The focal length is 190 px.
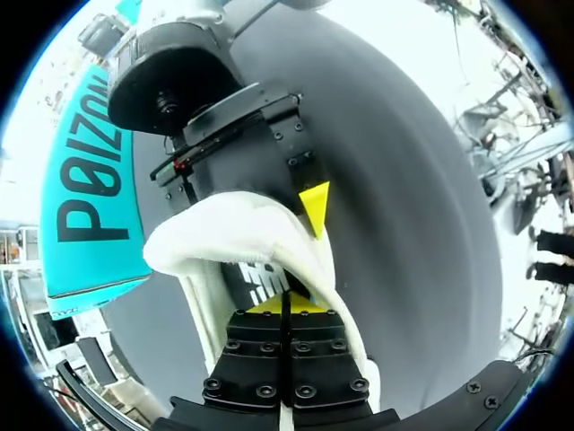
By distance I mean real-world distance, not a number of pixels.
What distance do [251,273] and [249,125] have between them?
0.354 ft

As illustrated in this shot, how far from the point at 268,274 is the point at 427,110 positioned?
23.0 centimetres

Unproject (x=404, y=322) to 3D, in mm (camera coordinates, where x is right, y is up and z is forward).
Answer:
(112, -99, 138)

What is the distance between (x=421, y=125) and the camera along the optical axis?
0.14 meters

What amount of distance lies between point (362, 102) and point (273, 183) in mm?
124

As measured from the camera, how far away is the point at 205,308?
91 millimetres

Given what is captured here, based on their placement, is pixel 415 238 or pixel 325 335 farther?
pixel 415 238

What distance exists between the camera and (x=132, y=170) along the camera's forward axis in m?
0.21

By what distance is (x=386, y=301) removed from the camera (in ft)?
0.47

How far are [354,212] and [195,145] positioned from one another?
137 millimetres

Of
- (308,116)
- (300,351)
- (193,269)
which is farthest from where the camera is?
(308,116)

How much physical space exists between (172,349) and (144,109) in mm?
288

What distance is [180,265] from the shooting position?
75mm

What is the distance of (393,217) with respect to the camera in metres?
0.15

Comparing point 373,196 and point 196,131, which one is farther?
point 373,196

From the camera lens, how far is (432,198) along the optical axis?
0.14m

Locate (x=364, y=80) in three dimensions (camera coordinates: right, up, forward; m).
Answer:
(0.085, 0.154, 0.155)

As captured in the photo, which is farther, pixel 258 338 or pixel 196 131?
pixel 196 131

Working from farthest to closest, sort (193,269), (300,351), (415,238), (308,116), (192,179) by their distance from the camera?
(192,179)
(308,116)
(415,238)
(193,269)
(300,351)

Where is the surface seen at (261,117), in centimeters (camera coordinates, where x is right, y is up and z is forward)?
(-1.9, 7.4, 12.1)

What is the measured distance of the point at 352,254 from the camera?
152 mm

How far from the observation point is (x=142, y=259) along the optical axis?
0.600ft

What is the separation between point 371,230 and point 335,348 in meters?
0.11
